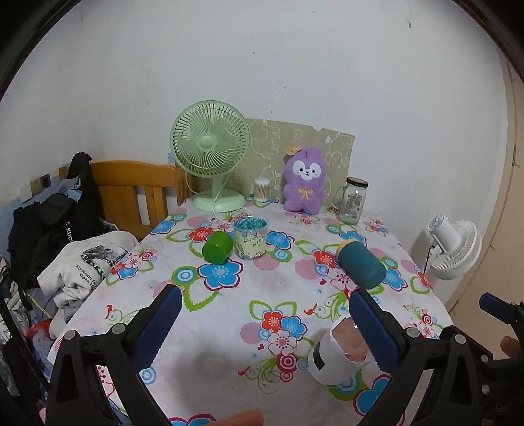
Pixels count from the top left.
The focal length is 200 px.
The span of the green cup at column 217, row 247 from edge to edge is 5.3 centimeters.
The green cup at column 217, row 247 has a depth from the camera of 36.3 centimeters.
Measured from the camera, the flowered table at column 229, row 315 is 28.1 centimeters away.
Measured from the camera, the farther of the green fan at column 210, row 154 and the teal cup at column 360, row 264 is the green fan.
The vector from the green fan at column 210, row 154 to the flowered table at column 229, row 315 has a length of 38.6 centimeters.
